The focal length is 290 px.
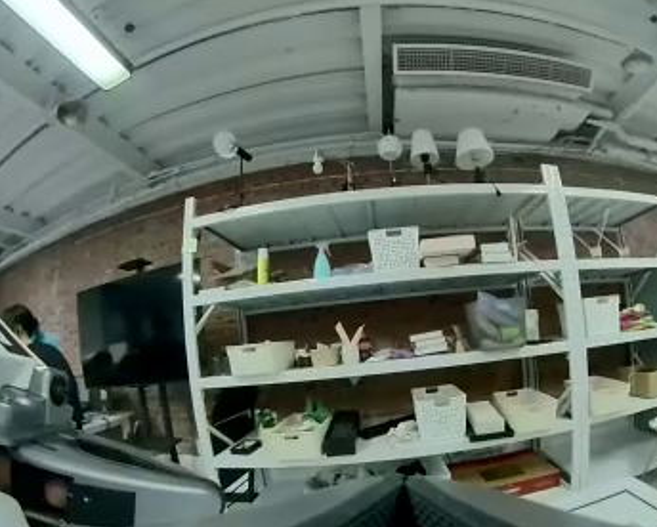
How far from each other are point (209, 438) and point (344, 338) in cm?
92.4

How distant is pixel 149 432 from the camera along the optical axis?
1855mm

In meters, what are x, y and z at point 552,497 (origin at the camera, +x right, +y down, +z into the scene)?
(1.158, 1.209, 0.888)

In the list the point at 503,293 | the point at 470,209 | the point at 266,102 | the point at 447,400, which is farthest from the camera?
the point at 266,102

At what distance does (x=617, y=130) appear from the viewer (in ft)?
5.12

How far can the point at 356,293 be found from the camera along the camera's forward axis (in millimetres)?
1844

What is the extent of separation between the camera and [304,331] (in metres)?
2.07

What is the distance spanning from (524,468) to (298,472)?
1.59 metres

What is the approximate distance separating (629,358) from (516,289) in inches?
47.39

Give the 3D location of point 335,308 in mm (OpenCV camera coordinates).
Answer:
(42, 315, 2064)

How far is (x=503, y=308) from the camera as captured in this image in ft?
3.80

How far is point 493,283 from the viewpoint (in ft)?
5.48

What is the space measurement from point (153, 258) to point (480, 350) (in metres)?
2.70

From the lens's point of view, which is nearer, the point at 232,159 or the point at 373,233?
the point at 373,233

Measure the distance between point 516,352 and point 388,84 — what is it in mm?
1904

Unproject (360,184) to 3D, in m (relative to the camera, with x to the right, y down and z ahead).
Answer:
(0.229, -0.618, 2.288)

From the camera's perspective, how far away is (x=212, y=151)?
2791 mm

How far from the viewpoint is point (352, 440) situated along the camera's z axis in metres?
1.18

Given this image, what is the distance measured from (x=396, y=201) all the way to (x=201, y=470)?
2498 mm

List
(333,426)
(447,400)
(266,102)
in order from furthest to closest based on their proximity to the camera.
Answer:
(266,102) → (333,426) → (447,400)

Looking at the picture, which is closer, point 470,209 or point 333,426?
point 333,426

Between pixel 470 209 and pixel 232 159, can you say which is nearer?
pixel 470 209

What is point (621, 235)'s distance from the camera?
169.0cm
